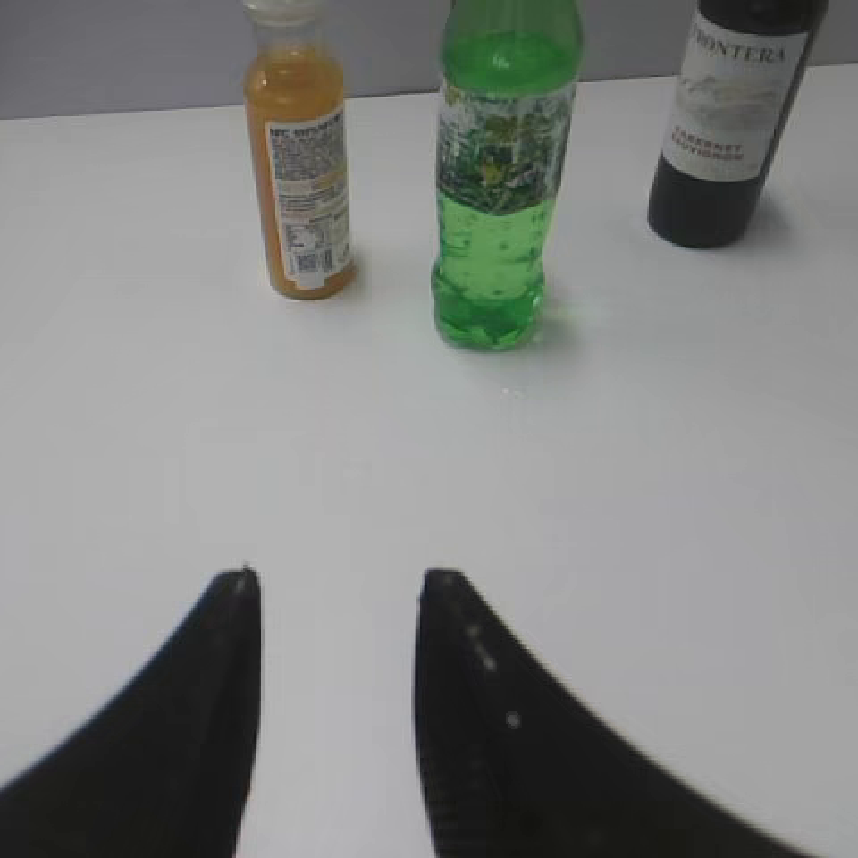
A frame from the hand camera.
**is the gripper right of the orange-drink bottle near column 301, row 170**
yes

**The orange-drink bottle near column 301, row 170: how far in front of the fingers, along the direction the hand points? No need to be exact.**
Roughly 36 centimeters ahead of the tips.

